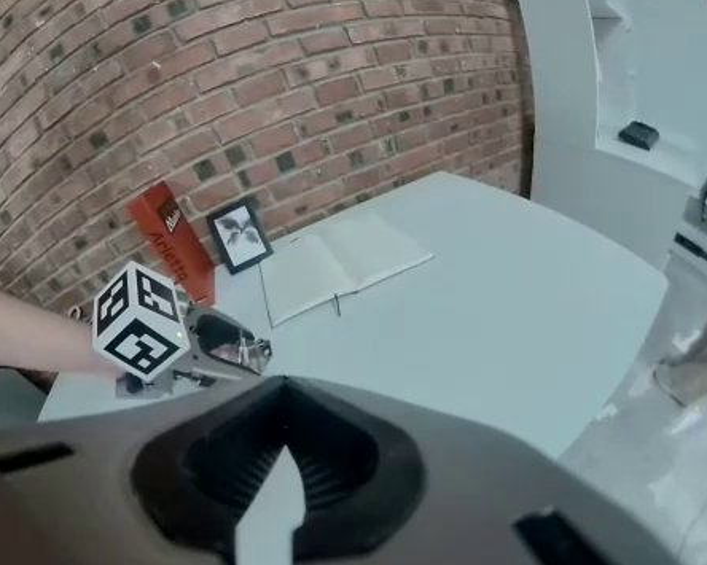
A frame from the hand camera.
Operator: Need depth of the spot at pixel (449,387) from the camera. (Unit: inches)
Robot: Around 9.9 inches.
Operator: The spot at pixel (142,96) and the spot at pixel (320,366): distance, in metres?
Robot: Around 0.600 metres.
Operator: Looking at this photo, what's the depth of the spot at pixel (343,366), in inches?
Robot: Around 11.6 inches.
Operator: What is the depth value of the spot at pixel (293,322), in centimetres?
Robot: Around 36.4 centimetres.
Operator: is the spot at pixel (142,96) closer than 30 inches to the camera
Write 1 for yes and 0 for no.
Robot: 1
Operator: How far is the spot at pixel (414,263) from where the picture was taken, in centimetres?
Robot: Around 40.1 centimetres.
